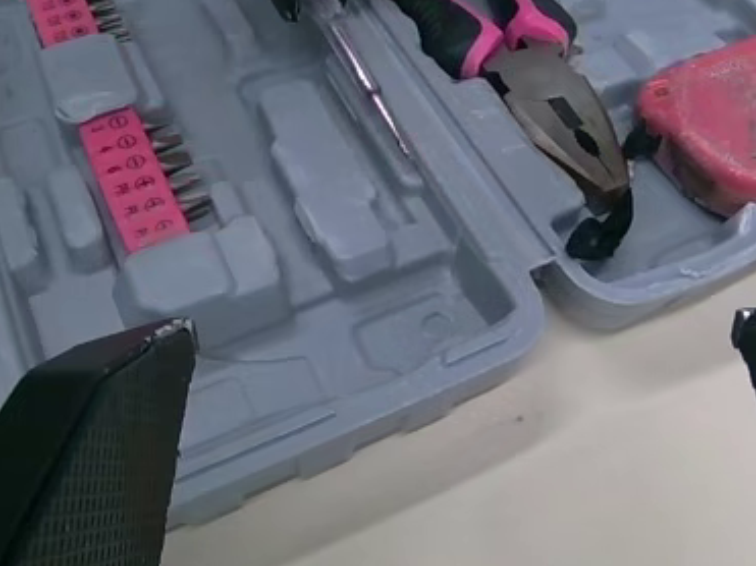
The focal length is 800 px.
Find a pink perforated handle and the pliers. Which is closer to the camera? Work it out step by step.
Pink perforated handle: pixel (143, 206), depth: about 19.5 cm
Pliers: pixel (518, 47), depth: about 24.1 cm
Depths: 19.5 < 24.1
Closer: pink perforated handle
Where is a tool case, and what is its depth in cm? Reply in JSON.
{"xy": [365, 281], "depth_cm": 19.2}
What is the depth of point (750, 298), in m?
0.210
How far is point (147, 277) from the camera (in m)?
0.183
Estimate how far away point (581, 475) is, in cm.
17.9
